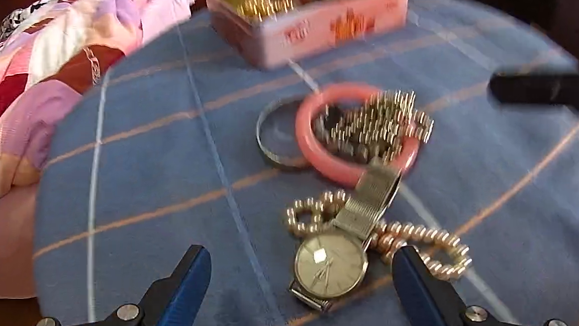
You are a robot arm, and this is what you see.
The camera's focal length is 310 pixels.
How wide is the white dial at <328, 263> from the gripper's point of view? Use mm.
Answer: About 31 mm
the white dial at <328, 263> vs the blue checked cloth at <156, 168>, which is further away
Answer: The blue checked cloth
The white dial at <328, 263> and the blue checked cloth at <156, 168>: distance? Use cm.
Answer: About 13.3 cm
